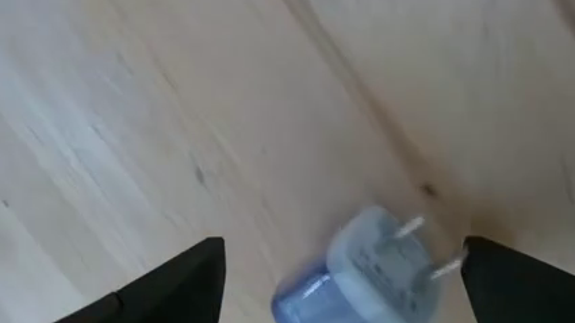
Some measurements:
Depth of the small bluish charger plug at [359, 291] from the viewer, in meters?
0.093 m
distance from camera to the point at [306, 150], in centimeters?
11.8 cm
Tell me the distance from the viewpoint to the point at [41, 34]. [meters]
0.151 m
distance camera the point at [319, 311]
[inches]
4.0 in
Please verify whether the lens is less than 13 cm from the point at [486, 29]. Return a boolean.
true
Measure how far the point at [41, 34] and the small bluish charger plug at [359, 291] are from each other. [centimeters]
13.4 cm
